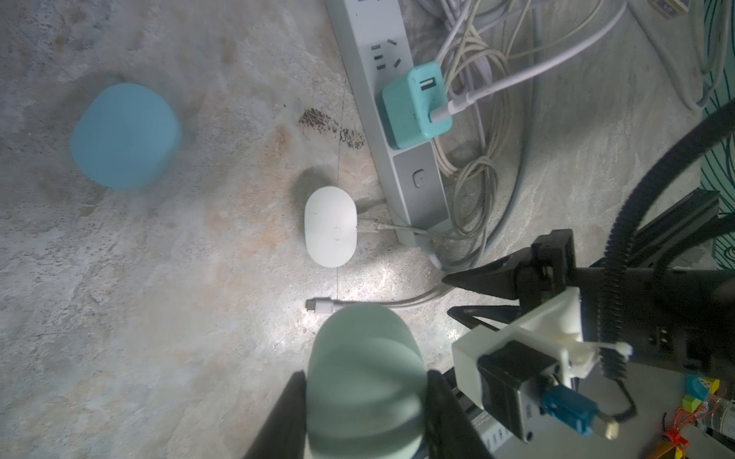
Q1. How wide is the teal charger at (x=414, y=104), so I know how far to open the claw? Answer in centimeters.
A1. approximately 4.3cm

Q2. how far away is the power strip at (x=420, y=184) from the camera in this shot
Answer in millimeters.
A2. approximately 218mm

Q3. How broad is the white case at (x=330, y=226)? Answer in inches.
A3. approximately 1.6in

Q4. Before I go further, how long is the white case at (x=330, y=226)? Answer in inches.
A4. approximately 2.3in

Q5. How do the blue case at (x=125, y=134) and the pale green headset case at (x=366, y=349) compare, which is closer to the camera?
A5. the pale green headset case

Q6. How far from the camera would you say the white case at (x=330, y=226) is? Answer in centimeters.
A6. approximately 19.6cm

